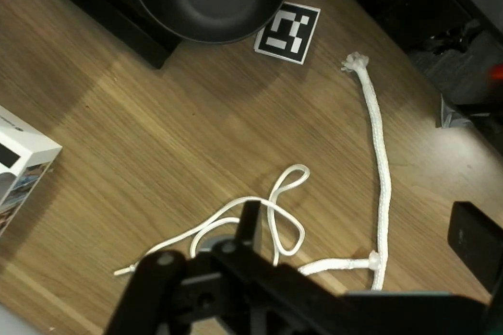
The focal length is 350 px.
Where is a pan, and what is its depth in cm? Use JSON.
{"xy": [214, 11], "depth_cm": 42.8}
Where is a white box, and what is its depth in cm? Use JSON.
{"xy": [13, 152], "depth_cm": 39.5}
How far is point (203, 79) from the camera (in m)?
0.45
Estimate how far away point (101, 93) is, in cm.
44.4
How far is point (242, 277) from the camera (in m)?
0.10
